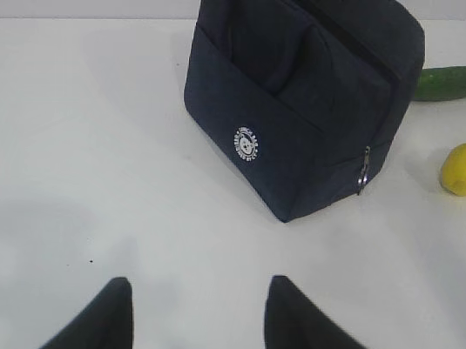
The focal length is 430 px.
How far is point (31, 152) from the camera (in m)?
0.480
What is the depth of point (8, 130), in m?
0.499
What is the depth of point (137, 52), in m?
0.609
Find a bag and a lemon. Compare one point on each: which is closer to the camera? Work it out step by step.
Bag: at (305, 97), depth: about 35.6 cm
Lemon: at (455, 168), depth: about 46.4 cm
Depths: 35.6 < 46.4
Closer: bag
